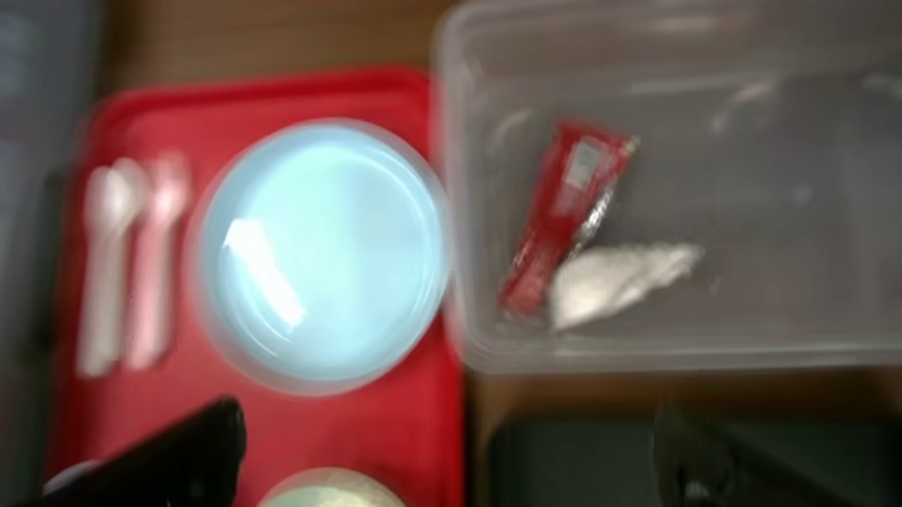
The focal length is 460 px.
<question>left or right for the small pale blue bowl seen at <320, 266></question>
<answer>Left</answer>
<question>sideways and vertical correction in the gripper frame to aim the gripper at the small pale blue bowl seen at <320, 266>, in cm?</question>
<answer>9.4 centimetres to the left; 7.9 centimetres down</answer>
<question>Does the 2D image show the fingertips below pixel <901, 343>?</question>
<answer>Yes</answer>
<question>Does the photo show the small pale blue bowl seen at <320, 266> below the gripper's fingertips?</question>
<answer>No</answer>
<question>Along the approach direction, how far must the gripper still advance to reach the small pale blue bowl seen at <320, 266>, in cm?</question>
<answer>22.9 centimetres</answer>
